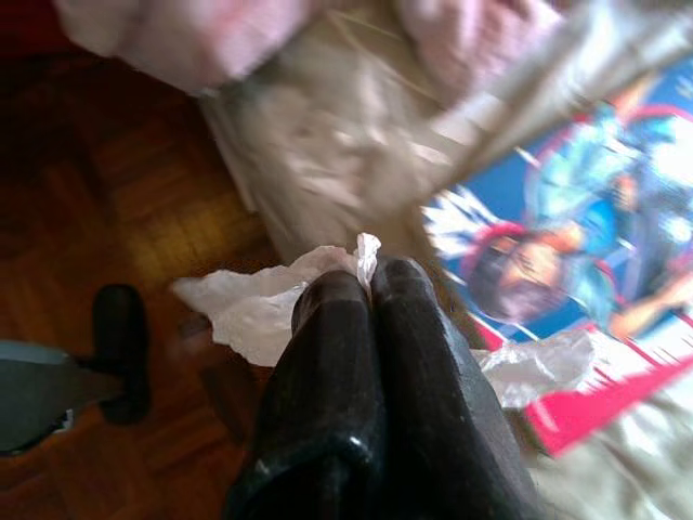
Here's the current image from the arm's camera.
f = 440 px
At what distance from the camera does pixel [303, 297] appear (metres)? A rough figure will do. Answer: 0.09
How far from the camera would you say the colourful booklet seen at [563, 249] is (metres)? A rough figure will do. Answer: 0.22
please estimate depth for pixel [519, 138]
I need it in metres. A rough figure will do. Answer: 0.23
